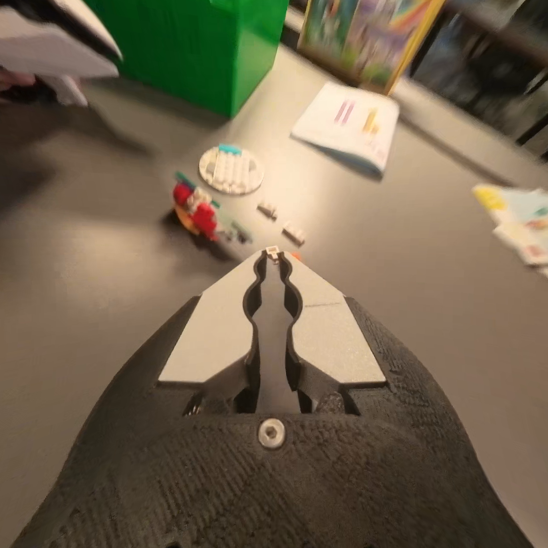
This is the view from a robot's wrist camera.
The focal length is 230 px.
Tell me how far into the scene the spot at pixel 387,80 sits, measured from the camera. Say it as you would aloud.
Fifteen inches.

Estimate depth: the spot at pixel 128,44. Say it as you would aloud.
Nine inches.

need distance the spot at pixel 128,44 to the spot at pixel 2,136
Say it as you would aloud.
Six inches.

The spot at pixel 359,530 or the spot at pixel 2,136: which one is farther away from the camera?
The spot at pixel 2,136.

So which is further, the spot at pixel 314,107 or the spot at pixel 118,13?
The spot at pixel 314,107.

